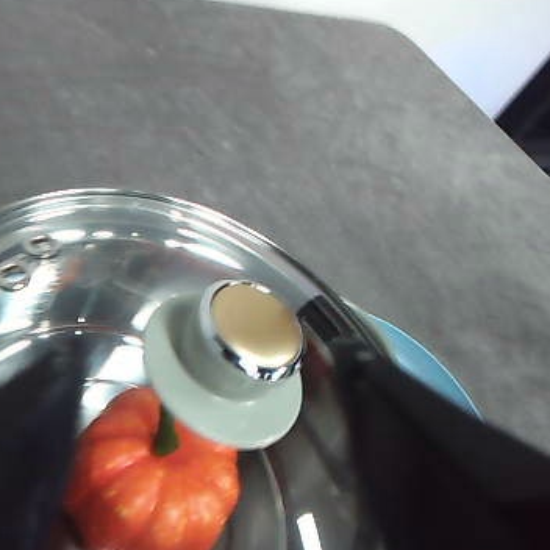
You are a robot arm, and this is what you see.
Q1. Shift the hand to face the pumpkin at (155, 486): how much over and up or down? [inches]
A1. left: 0.9 in, down: 5.5 in

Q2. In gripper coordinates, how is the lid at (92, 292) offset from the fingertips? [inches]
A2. left: 2.4 in, down: 3.7 in, forward: 8.5 in

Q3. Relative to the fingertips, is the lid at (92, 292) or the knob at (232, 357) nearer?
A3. the knob

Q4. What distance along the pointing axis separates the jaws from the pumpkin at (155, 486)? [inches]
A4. around 5.0 in

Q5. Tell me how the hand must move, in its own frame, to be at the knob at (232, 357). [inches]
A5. right: 0.3 in, down: 2.5 in, forward: 4.0 in

